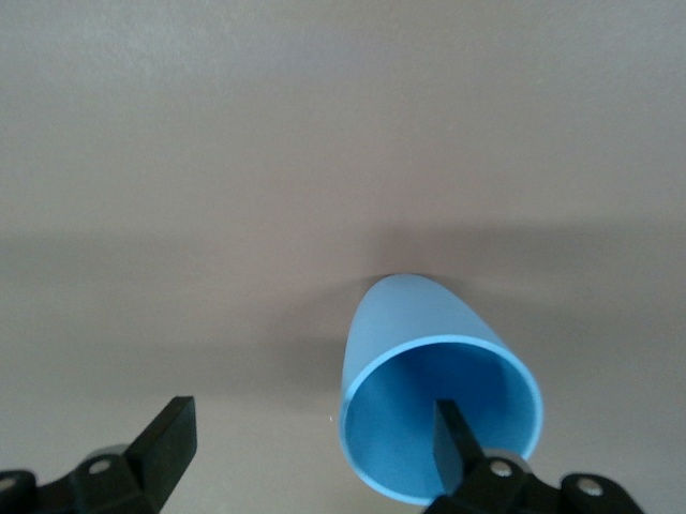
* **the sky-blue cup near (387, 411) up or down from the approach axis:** down
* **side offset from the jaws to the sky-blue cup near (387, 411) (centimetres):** right 3.2
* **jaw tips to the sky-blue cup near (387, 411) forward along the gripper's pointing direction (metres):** 0.041
